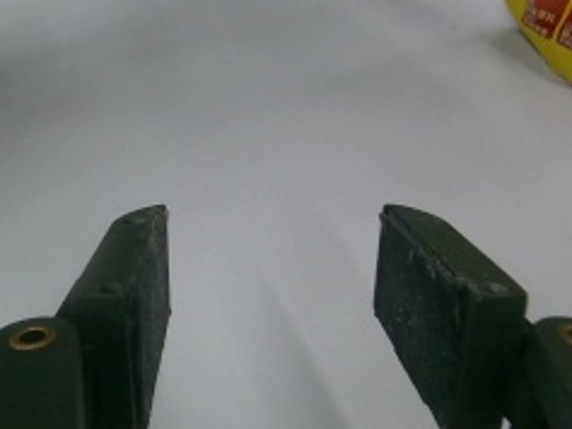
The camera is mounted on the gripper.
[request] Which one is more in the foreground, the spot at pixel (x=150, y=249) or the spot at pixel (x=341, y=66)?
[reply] The spot at pixel (x=150, y=249).
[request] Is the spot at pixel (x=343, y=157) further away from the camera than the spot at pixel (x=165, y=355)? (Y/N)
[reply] Y.
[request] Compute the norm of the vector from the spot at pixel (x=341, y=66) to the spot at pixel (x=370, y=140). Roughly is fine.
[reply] 5 cm.
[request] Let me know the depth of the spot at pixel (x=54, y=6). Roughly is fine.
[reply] 29 cm.
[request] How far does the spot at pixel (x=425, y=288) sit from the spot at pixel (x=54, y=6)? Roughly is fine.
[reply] 29 cm.
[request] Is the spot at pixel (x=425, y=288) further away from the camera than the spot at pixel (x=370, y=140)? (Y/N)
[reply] N.
